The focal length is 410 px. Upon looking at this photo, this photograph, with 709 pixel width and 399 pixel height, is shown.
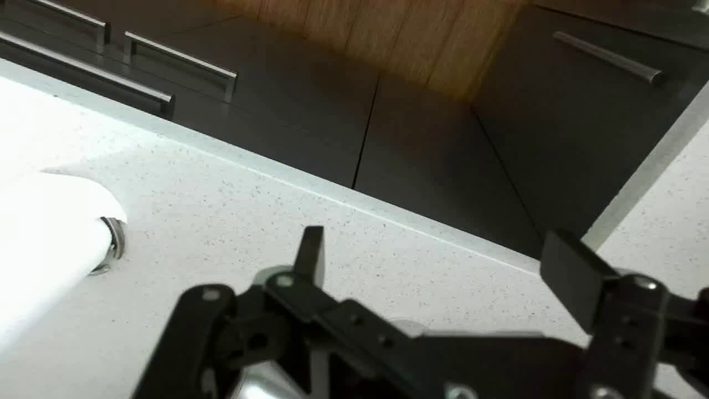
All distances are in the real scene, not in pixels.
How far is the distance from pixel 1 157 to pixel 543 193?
70.2cm

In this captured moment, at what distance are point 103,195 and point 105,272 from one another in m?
0.122

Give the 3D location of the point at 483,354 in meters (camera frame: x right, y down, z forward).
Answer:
(0.028, 0.034, 0.090)

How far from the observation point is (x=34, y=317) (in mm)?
351

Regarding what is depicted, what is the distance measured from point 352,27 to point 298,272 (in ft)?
4.256

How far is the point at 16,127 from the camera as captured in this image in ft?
1.390

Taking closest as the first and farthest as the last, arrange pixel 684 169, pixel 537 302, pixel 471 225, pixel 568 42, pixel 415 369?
pixel 415 369
pixel 684 169
pixel 537 302
pixel 471 225
pixel 568 42

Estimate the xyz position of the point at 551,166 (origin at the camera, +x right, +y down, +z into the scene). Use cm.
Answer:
(30.3, -5.5, 63.8)

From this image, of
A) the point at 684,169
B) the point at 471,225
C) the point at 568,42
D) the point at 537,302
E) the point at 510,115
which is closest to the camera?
the point at 684,169

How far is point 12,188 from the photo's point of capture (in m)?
0.433

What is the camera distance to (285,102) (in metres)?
0.700

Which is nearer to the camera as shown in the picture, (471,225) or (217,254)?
(217,254)

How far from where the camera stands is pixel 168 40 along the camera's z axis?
0.754m

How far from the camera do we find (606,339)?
8.6 centimetres

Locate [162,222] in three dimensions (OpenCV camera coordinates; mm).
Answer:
(-228, 24, 472)

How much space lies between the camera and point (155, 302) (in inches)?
21.32

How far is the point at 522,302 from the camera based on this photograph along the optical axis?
1.606 feet

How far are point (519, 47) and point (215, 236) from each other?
0.914 m

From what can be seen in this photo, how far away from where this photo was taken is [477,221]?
56.4 centimetres

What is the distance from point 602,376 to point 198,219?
1.490 ft

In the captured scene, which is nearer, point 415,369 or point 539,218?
point 415,369

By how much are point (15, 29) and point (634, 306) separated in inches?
30.19

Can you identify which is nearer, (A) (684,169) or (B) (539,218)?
(A) (684,169)
